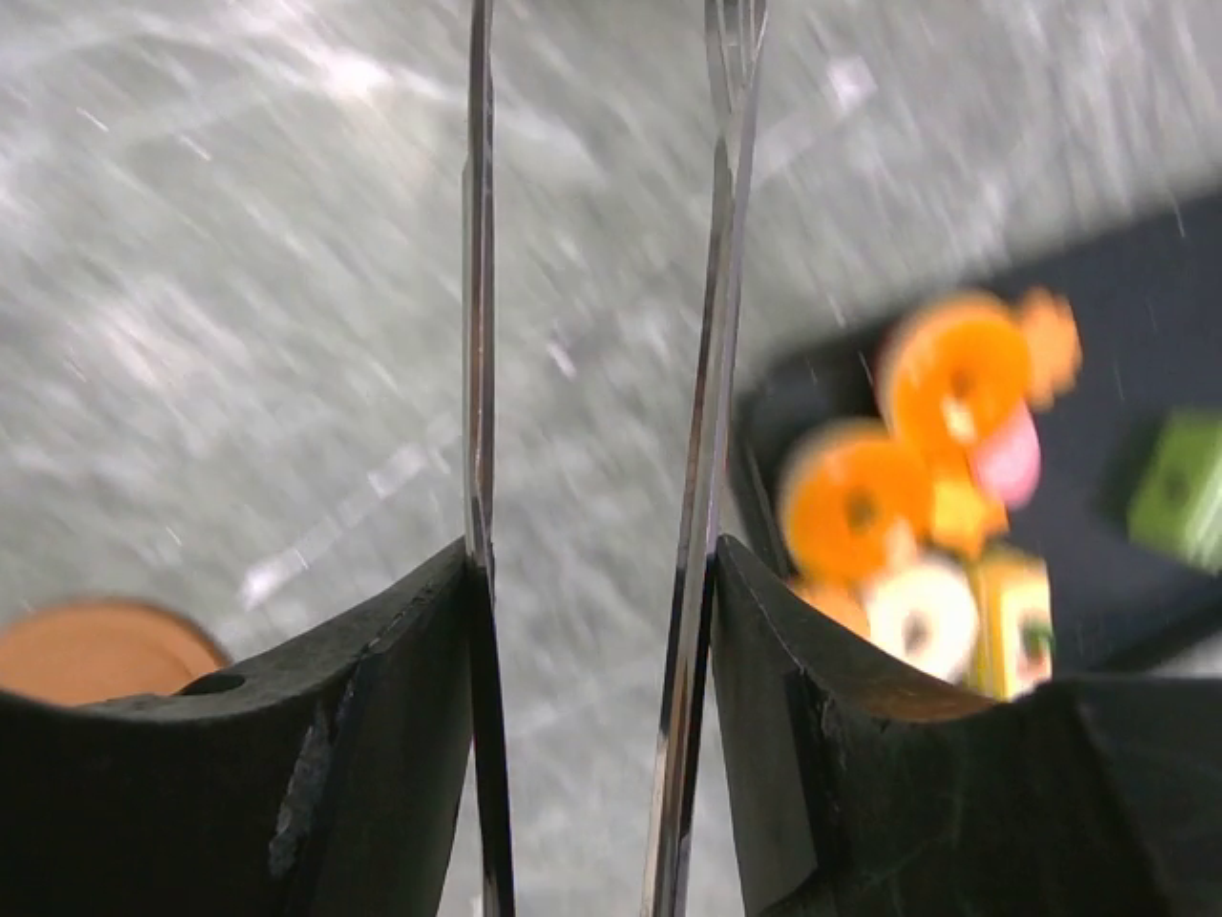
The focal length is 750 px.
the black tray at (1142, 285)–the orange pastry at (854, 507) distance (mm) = 200
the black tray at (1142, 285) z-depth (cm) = 36.6
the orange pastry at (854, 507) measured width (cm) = 6.7
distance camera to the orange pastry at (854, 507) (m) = 0.308
